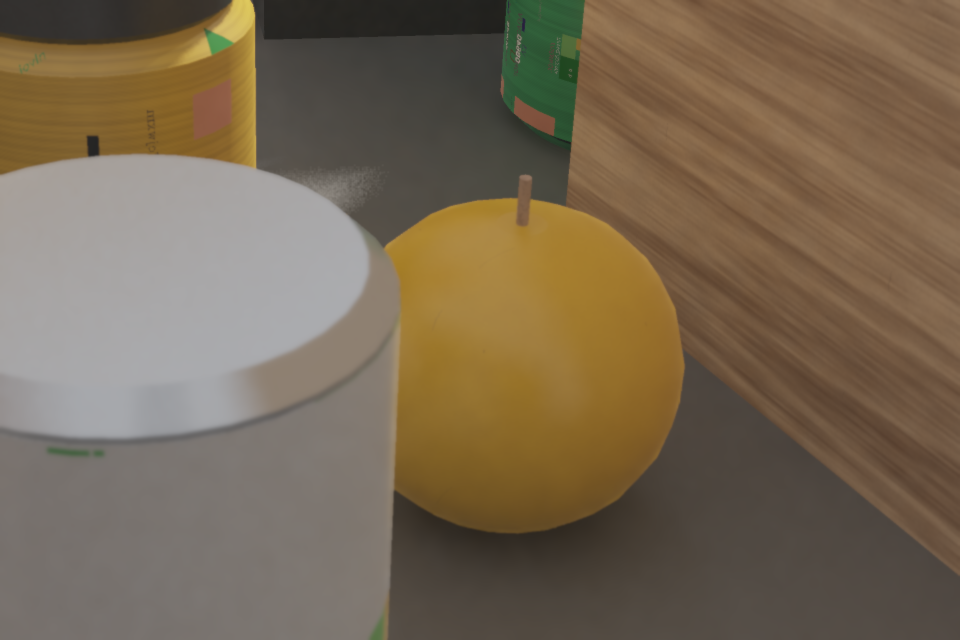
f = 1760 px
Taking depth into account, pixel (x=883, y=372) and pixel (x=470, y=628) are 10.5 cm apart.
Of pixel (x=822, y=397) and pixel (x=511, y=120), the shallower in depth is pixel (x=822, y=397).
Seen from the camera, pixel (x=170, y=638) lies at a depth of 20.5 cm.
